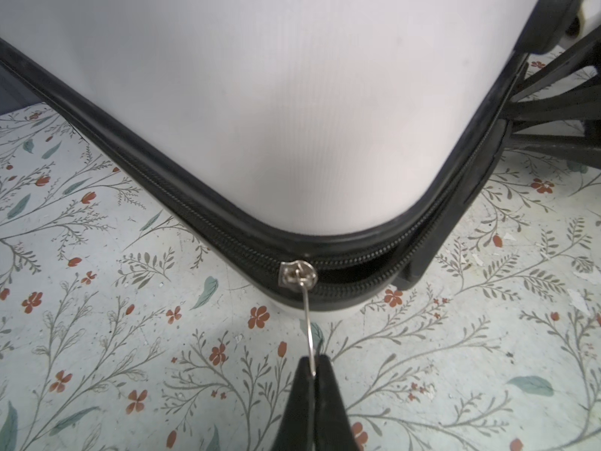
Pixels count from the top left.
Is the spot at pixel (314, 219) nearer to the camera than the spot at pixel (254, 317), or the other way round?
A: the spot at pixel (254, 317)
B: the spot at pixel (314, 219)
Answer: B
Work out how far the spot at pixel (188, 373) is from the camera's viewpoint.
A: 256 millimeters
B: 183 millimeters
Answer: B
Can you tell how far the spot at pixel (88, 229) is from the camera?
A: 567 millimeters
B: 56 millimeters
C: 121 millimeters
D: 262 millimeters
Answer: D
Let me check the distance from the spot at pixel (314, 219) to the spot at pixel (88, 229).
A: 29 millimeters
B: 133 millimeters
C: 62 millimeters
D: 287 millimeters
Answer: D
The spot at pixel (374, 365) is less than 96 millimeters from camera, true?
A: Yes
B: No
Answer: B
What depth does the camera see the spot at pixel (44, 168) at?
A: 317 millimeters
B: 193 millimeters
Answer: A
Distance of the spot at pixel (465, 272) from the lens?
A: 92 millimeters
B: 194 millimeters
Answer: B
